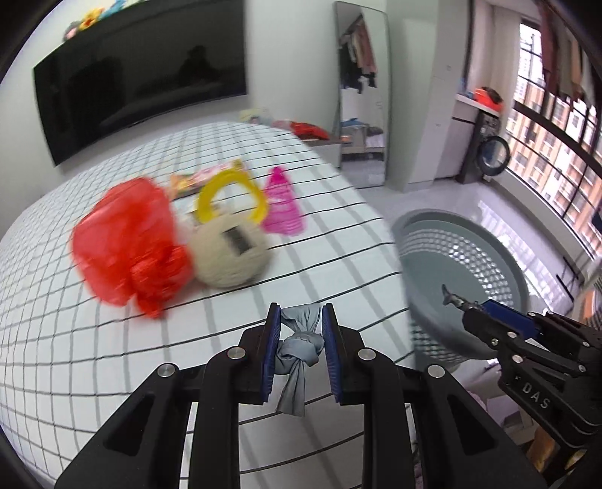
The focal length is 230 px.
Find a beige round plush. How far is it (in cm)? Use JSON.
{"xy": [231, 254], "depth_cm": 18.3}
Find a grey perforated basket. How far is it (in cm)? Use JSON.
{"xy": [463, 260], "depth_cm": 36.9}
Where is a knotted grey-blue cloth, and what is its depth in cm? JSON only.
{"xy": [299, 348], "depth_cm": 10.5}
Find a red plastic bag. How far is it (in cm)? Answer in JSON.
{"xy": [128, 245], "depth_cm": 15.0}
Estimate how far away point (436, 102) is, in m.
1.14
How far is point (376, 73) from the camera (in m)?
1.17
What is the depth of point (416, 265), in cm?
40.9
